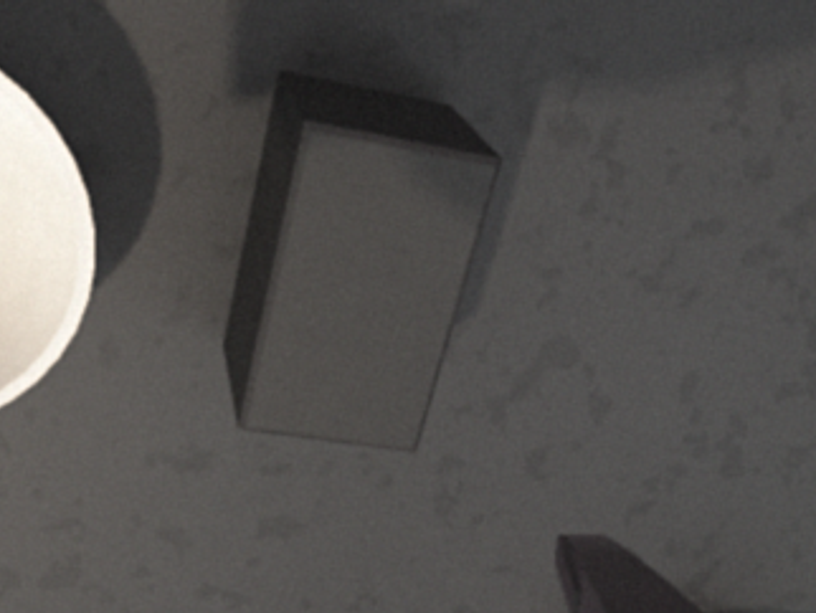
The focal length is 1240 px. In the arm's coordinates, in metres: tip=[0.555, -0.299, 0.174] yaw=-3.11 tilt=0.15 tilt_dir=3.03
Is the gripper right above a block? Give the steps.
Block: pixel (353, 262)
Where the gripper would land: (207, 257)
Offset right in the image ≈ 0.027 m
Offset up in the image ≈ 0.015 m
Image right, in the arm's axes = (cos(yaw), sin(yaw)) = (cos(-3.11), sin(-3.11)) = (-1.000, -0.032)
Image up, in the arm's axes = (-sin(yaw), cos(yaw)) = (0.032, -1.000)
Move = offset right × image right + offset up × image up = 0.027 × (-1.000, -0.032) + 0.015 × (0.032, -1.000) = (-0.027, -0.016) m
Target = tip + move = (0.555, -0.299) + (-0.027, -0.016) = (0.528, -0.315) m
Length of the move = √((-0.027)² + (-0.016)²) = 0.031 m
Lined up (within 0.02 m)? 0.031 ≥ 0.02, so no
